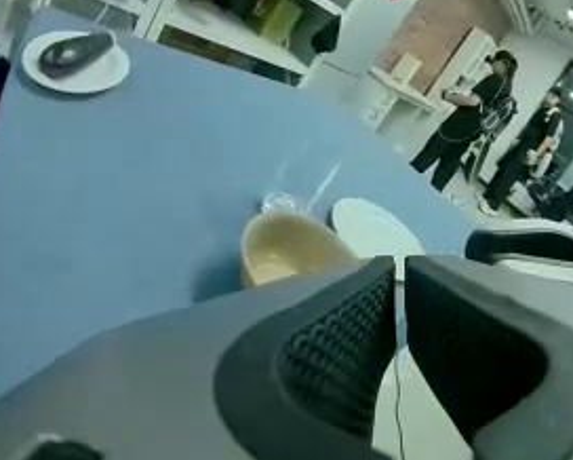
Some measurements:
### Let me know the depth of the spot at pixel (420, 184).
~724 millimetres.

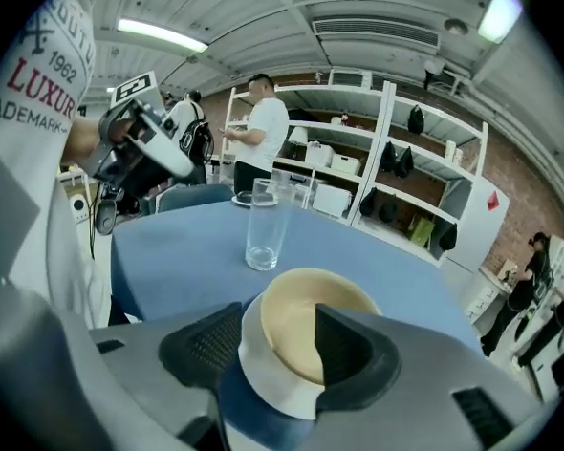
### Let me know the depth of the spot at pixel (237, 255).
~242 millimetres.

